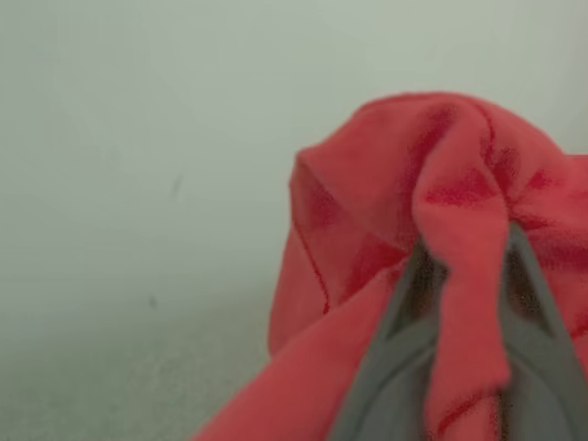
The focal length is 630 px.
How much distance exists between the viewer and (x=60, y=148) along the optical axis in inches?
17.01

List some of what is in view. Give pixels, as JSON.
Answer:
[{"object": "red cloth", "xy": [546, 246]}]

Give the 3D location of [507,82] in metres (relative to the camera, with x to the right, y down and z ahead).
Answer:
(0.195, -0.130, 0.550)

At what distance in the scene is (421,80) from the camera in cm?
51.1

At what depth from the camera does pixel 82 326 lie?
19.51 inches

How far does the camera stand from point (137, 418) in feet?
0.98

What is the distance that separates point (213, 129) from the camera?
1.530 ft

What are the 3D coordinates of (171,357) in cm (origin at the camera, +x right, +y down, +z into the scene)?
(-5.9, 6.9, 33.9)

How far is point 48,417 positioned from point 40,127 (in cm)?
19.0

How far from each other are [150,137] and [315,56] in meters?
0.13

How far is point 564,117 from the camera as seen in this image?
59.9 cm

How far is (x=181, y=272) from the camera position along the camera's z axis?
50.8cm

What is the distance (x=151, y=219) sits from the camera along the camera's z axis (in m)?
0.48
